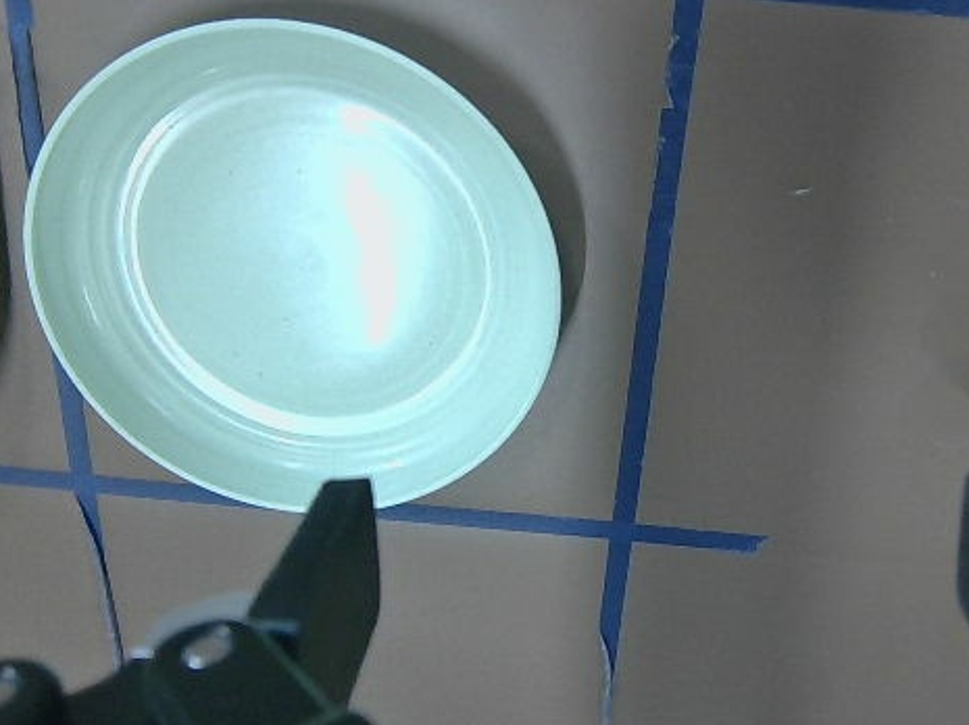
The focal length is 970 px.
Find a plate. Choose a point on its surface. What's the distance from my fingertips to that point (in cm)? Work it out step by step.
Where the fingertips would meet: at (665, 500), depth ≈ 15.9 cm
Plate: at (290, 251), depth ≈ 37.2 cm
Ahead = object depth − fingertip depth = 37.2 − 15.9 = 21.3 cm
Right of the fingertips ≈ -12.8 cm
Down from the fingertips ≈ -4.4 cm
Total distance = √(ahead² + right² + down²) = √(21.3² + (-12.8)² + (-4.4)²) = 25.2 cm
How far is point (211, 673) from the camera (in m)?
0.09
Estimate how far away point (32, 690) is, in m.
0.09
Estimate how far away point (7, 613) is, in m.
0.46
